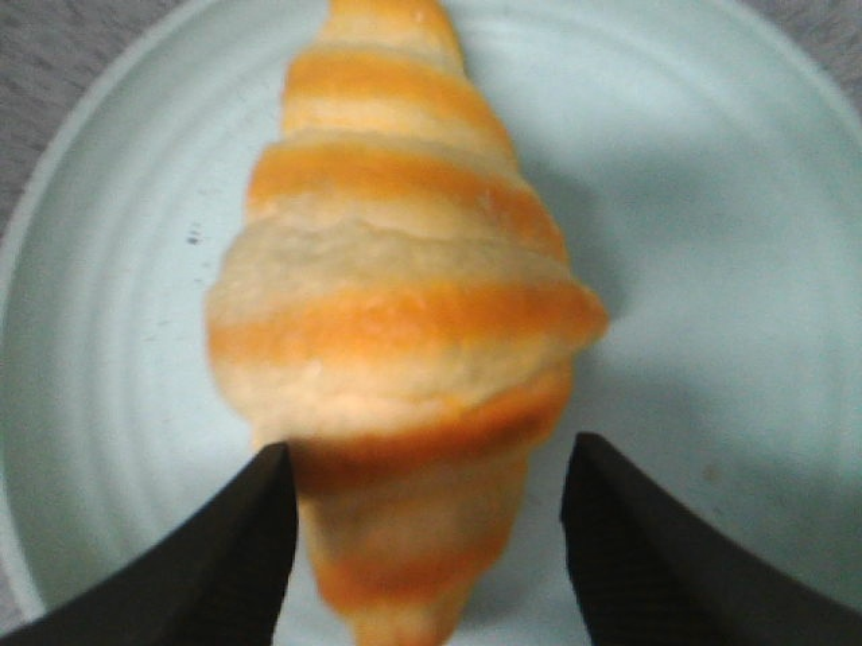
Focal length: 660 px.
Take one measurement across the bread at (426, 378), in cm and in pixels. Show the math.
Real size ≈ 11.2 cm
Opposite edges: (283, 91), (507, 541)
Size in the image = √((507 - 283)² + (541 - 91)²) = 503 px
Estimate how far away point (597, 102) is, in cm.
18.6
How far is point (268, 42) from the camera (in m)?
0.185
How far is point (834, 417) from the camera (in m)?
0.154
